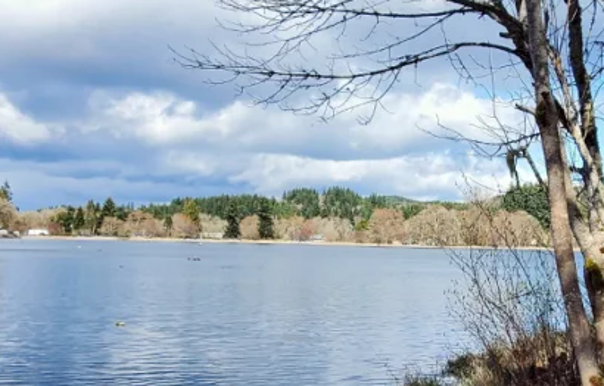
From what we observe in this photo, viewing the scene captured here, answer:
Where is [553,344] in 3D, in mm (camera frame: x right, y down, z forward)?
(2691, 1618, 8404)

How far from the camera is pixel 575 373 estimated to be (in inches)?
286

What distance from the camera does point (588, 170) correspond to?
7470 millimetres

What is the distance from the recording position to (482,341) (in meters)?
9.30

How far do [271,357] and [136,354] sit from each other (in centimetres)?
366

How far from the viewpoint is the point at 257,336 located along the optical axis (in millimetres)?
24842

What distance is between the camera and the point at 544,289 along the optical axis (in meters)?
9.43

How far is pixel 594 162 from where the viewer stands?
7.39m

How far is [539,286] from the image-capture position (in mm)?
9414

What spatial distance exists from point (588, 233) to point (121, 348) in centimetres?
1742

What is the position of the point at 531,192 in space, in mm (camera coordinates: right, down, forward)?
(2613, -3, 8986)

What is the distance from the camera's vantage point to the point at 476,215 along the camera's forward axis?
9910 millimetres

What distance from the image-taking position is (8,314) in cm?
3008

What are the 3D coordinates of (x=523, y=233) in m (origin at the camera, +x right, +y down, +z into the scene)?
(2.83, 0.52, 10.06)
